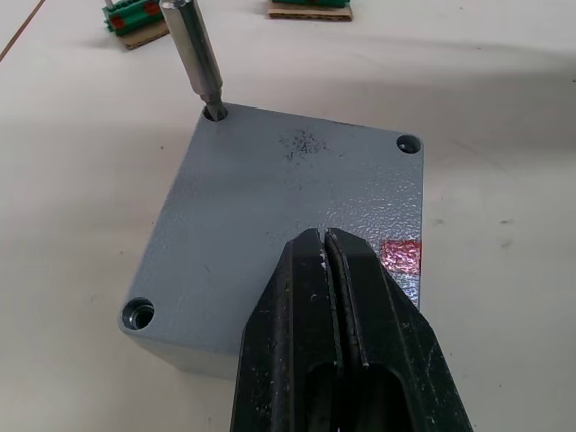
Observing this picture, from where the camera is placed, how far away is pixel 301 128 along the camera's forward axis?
4.78 inches

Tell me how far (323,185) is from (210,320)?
0.155 ft

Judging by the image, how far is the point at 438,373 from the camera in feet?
0.193

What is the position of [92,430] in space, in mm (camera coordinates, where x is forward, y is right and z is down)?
(128, -63, 70)

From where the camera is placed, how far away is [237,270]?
0.099 metres

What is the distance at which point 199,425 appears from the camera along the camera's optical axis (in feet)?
0.424

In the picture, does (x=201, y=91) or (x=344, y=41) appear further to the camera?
(x=344, y=41)

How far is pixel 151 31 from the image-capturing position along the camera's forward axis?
0.217 meters

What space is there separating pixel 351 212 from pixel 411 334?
49mm

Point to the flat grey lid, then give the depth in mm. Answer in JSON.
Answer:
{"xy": [295, 192], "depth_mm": 111}

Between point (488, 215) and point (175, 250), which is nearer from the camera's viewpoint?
point (175, 250)

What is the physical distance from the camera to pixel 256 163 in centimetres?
11.5

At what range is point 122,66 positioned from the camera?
0.211 m

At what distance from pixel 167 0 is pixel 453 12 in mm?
213

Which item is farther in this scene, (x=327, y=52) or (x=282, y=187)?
(x=327, y=52)

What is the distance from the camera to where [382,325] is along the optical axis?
64mm

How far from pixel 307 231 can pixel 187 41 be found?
5.8cm

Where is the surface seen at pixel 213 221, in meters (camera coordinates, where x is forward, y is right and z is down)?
(0.105, -0.020, 0.001)
